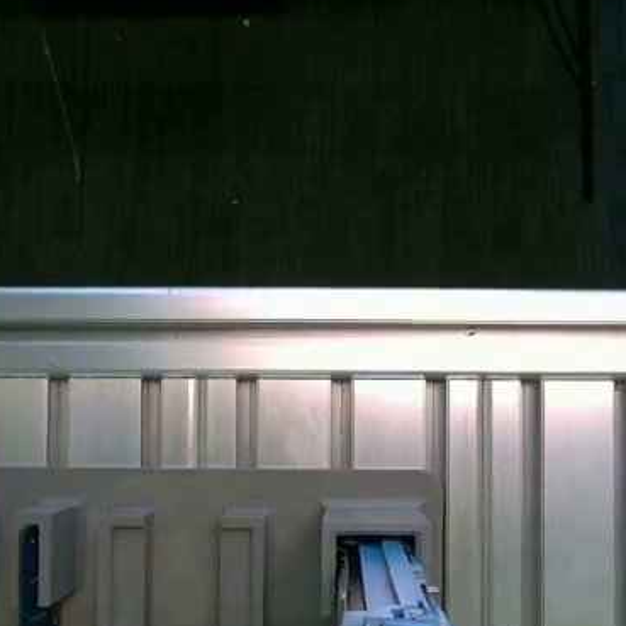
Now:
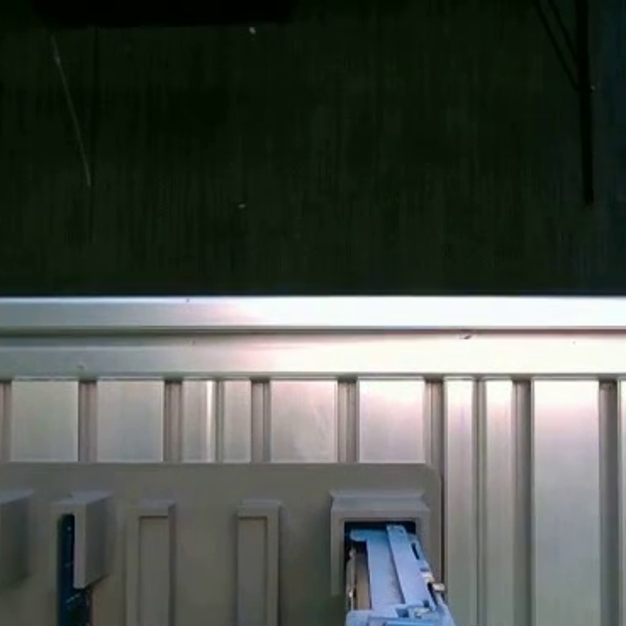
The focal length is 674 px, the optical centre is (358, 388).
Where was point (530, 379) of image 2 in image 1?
[539, 378]
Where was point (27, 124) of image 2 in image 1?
[15, 117]
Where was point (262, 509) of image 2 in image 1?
[247, 520]
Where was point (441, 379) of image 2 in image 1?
[444, 378]
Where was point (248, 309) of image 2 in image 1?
[234, 301]
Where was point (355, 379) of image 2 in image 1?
[350, 377]
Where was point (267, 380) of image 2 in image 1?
[254, 379]
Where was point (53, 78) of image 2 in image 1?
[42, 71]
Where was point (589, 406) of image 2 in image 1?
[603, 408]
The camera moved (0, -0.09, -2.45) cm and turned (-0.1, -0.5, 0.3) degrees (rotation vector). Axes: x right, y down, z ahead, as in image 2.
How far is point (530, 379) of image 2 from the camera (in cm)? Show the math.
In image 1: (539, 378)
Lens distortion: small
With the camera's turn undone = (539, 378) rotated by (0.1, 0.5, -0.3) degrees = (545, 376)
Shift in x = 545 − 530 = 15 px
Pixels from centre = 545 − 358 = 187 px
Depth = (focal length × move right − pixels from centre × move ahead) ÷ shift = (674 × 0 − 187 × (-2.45)) ÷ 15 = (0 − (-458.15)) ÷ 15 = 458.15 ÷ 15 = 30.5 cm
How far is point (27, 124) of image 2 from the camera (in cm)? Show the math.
In image 1: (15, 117)
Lens distortion: small
With the camera's turn undone = (15, 117) rotated by (0.1, 0.5, -0.3) degrees = (21, 119)
Shift in x = 21 − 27 = -6 px, too small to triangulate
Depth ≈ 114.4 cm
